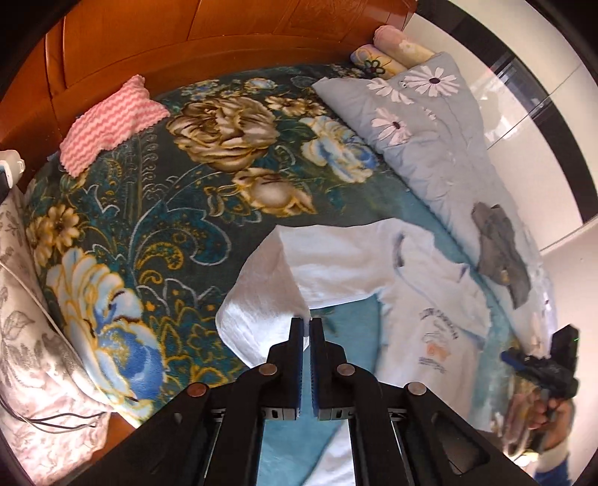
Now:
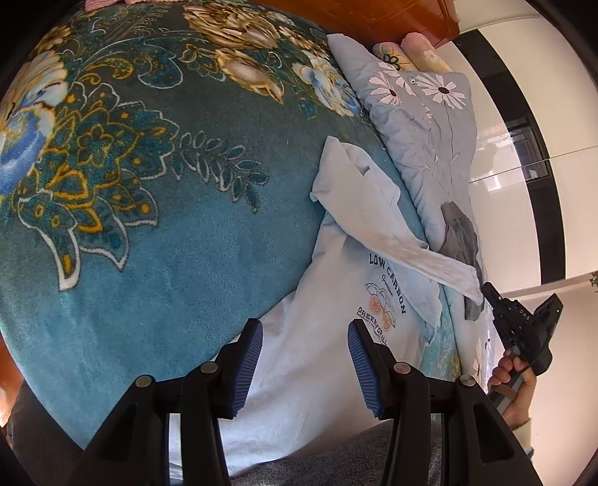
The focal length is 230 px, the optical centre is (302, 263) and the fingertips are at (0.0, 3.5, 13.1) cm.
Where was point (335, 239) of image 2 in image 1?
[394, 321]
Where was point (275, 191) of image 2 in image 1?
[344, 310]
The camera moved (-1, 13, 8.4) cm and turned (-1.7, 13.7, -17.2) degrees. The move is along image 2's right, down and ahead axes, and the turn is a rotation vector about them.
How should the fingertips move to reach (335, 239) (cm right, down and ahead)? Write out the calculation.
Match in image 1: (394, 321)
Lens distortion: too large to triangulate
Estimated depth ≈ 24.3 cm
Right of the camera = (x - centre x) × depth / focal length = (335 - 302) × 24.3 / 230 = 3.5 cm
Down from the camera = (y - centre y) × depth / focal length = (239 - 263) × 24.3 / 230 = -2.5 cm
Offset = (right, down, depth) - fingertips = (3.5, -2.5, 24.3) - (0.0, 3.5, 13.1) = (3.5, -6.0, 11.2) cm
Would closing now pinch that exact spot? no
